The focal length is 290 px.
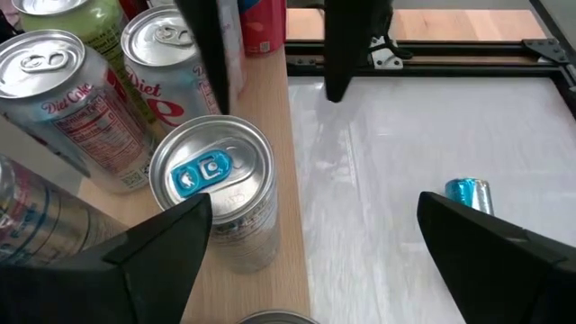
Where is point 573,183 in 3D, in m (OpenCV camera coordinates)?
(0.417, 0.032, 0.421)

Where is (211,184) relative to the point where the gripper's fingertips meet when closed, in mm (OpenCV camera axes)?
(-42, -9, 11)

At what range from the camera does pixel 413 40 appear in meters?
0.524

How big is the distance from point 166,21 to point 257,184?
131mm

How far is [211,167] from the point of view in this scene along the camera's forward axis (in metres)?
0.122

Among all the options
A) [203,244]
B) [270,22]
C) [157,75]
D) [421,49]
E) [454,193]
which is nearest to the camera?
[203,244]

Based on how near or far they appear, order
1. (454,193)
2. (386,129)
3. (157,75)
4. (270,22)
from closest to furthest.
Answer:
1. (157,75)
2. (270,22)
3. (454,193)
4. (386,129)

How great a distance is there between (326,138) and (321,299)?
228 millimetres

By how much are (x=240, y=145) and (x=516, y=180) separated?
462 millimetres

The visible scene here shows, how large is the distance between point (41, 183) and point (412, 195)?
40.3 centimetres

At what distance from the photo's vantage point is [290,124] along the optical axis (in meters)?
0.286

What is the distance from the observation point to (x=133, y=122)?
0.210 meters

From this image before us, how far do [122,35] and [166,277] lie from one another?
0.168 metres

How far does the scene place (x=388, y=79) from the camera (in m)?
0.511

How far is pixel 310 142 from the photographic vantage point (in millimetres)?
450

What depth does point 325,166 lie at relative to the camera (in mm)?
432

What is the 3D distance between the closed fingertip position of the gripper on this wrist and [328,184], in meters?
0.313

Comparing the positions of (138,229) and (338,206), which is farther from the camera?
(338,206)

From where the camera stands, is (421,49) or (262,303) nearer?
(262,303)

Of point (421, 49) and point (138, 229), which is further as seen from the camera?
point (421, 49)

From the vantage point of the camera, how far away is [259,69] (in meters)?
0.316

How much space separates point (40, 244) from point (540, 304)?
0.626 feet

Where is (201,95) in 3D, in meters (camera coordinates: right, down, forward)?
(-0.056, -0.042, 0.188)

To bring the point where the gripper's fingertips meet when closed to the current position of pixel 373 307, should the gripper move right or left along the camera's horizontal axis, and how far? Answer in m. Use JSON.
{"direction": "right", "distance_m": 0.091}

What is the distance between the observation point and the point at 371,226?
1.282 ft

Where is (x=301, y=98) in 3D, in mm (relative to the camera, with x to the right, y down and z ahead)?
(24, -105, 488)

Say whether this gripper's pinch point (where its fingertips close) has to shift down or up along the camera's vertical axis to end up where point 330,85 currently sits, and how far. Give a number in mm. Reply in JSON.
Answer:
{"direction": "up", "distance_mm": 60}
